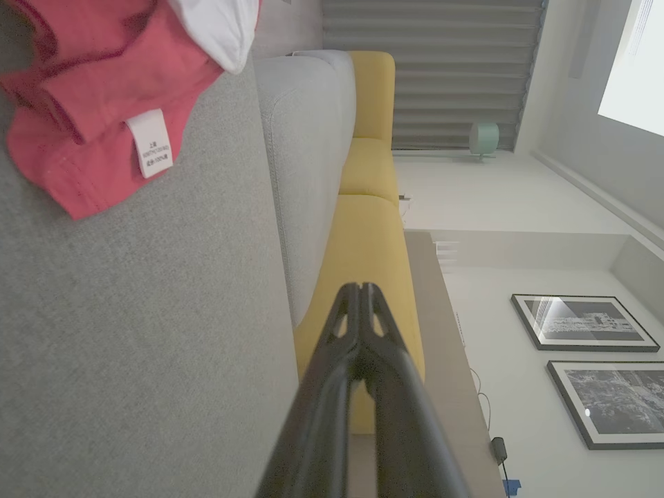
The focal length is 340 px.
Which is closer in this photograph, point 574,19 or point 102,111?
point 102,111

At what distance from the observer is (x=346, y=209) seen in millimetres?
1609

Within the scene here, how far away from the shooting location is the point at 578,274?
2098 mm

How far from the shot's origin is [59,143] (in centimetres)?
14.3

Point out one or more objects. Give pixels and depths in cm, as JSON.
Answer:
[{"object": "garment", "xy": [102, 117], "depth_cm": 14.0}]

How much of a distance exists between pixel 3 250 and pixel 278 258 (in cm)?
36.9

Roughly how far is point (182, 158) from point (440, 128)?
3770mm

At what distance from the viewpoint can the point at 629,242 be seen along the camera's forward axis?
1963 mm

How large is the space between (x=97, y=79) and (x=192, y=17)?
0.212 feet

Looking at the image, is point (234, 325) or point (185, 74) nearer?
point (185, 74)

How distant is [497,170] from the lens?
3.07 m

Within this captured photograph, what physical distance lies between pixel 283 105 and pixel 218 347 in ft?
1.67

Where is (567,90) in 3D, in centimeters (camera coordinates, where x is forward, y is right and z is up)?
(306.4, 223.0, 150.8)

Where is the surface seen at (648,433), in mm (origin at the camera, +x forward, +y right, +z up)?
(1137, 1214, -708)

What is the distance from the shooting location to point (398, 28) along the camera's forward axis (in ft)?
10.35

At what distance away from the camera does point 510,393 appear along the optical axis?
1382 mm

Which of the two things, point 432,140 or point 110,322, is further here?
point 432,140

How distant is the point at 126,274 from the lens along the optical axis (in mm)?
186
